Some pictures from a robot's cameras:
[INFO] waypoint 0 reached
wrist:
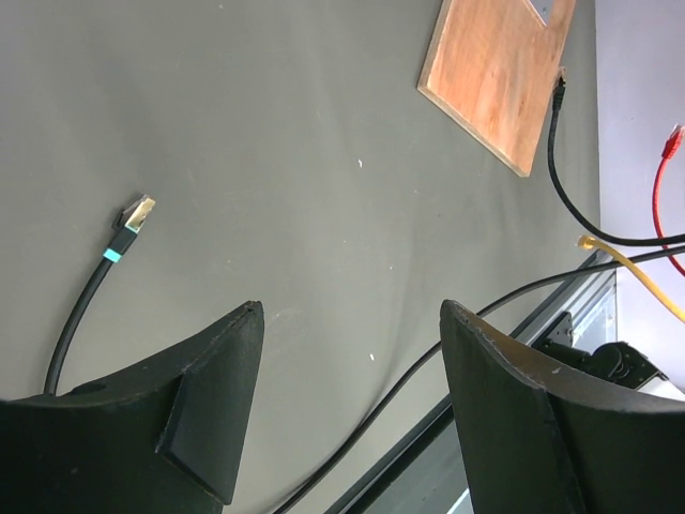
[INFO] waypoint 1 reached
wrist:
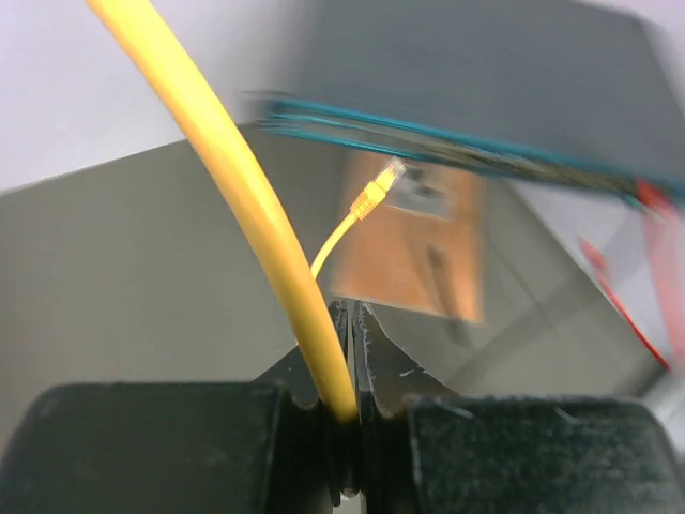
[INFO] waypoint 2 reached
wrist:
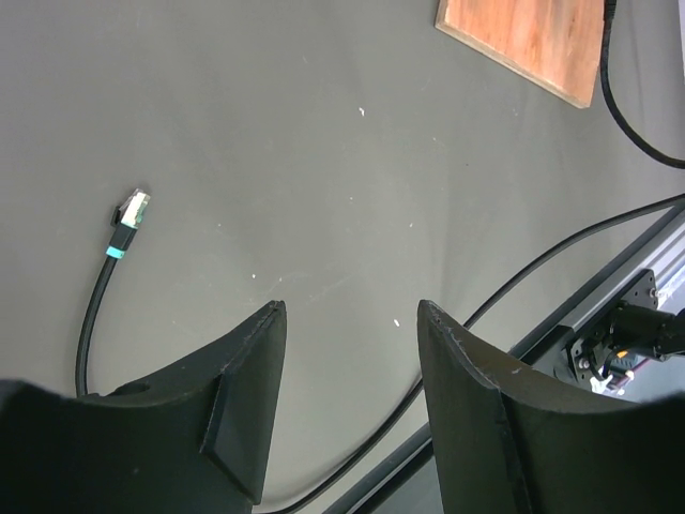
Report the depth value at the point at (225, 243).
approx. 11.7 inches

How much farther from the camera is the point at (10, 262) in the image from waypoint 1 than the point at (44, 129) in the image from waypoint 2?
12.5 inches

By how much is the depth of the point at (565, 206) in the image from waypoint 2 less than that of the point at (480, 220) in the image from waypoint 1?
10.5 inches

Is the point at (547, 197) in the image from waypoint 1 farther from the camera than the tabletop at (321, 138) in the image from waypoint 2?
yes

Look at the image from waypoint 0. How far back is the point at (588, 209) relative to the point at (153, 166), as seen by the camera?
approx. 17.1 inches

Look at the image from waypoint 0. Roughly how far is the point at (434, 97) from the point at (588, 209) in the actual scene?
approx. 17.2 inches

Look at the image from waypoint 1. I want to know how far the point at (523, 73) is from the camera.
approx. 17.4 inches

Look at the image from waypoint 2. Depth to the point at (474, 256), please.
approx. 16.5 inches

